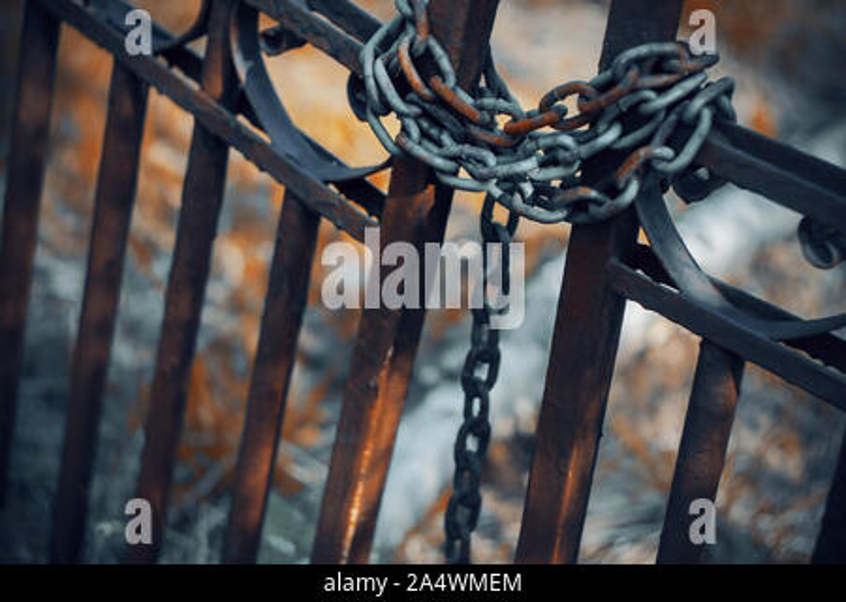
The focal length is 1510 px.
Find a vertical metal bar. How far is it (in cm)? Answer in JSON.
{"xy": [100, 307], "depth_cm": 117.5}
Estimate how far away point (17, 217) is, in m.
1.24
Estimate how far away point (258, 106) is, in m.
1.01
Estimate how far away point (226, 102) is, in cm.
102.9
